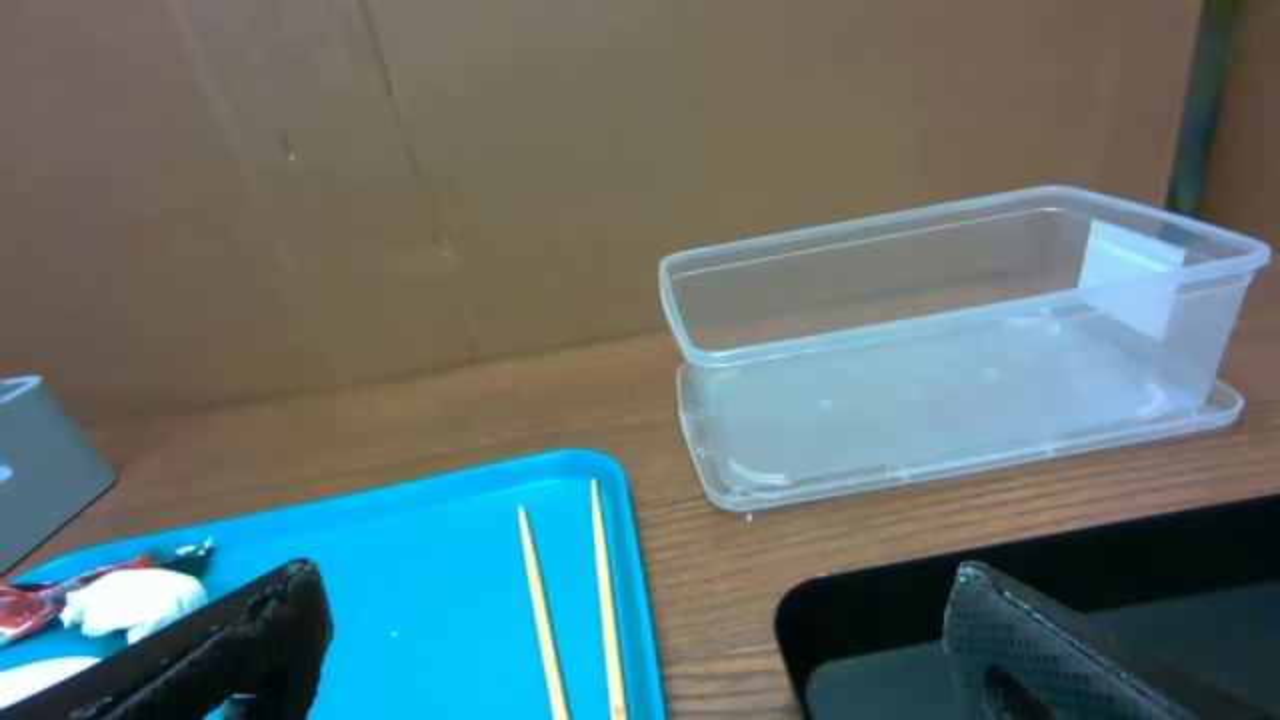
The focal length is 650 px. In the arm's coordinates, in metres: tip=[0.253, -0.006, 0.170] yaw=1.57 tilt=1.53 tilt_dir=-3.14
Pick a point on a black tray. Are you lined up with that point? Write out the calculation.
Black tray: pixel (1171, 577)
Where the gripper would land if it went straight down: below the picture
Error right in the picture ≈ 0.203 m
Error up in the picture ≈ 0.136 m
Picture right, in the arm's axes = (cos(yaw), sin(yaw)) = (cos(1.57), sin(1.57)) = (0.001, 1.000)
Picture up, in the arm's axes = (-sin(yaw), cos(yaw)) = (-1.000, 0.001)
Move = error right · picture right + error up · picture up = 0.203 · (0.001, 1.000) + 0.136 · (-1.000, 0.001) = (-0.136, 0.203) m
Goal = tip + move = (0.253, -0.006) + (-0.136, 0.203) = (0.117, 0.197) m
Length of the move = √((-0.136)² + 0.203²) = 0.244 m
Lined up (within 0.02 m)? 0.244 ≥ 0.02, so no
